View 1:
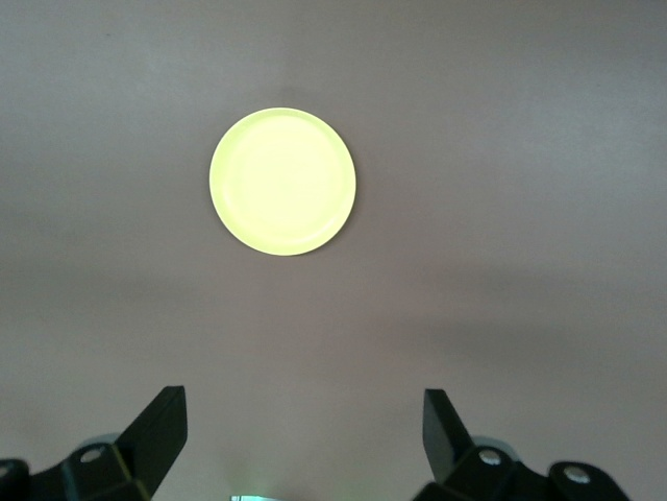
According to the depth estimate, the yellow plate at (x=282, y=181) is 52 cm from the camera.
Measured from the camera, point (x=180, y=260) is 55 cm away.
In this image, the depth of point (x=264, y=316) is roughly 57 cm.
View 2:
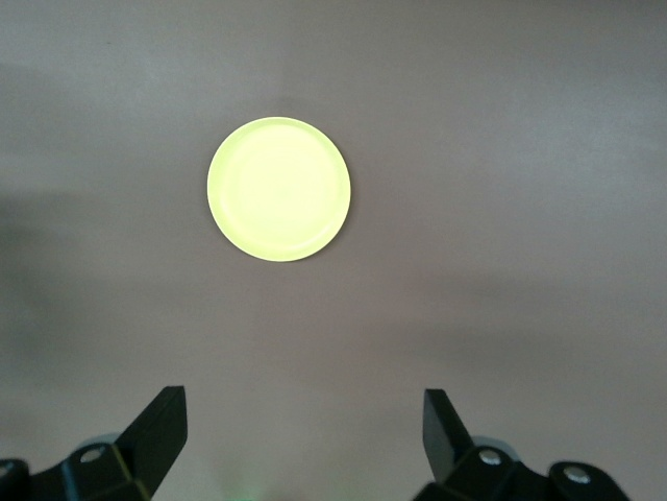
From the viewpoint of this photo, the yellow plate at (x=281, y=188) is 53 cm away.
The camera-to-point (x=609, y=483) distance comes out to 9 cm.
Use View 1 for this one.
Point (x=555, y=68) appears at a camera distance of 49 cm.
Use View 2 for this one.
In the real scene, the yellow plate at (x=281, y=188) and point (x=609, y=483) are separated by 48 cm, point to point.
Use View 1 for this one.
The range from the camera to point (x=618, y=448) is 58 cm.
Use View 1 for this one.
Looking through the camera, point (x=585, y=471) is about 10 cm away.
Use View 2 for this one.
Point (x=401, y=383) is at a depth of 59 cm.
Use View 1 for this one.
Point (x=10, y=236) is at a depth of 55 cm.
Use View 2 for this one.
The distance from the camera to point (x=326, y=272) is 56 cm.
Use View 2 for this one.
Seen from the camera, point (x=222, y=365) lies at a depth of 59 cm.
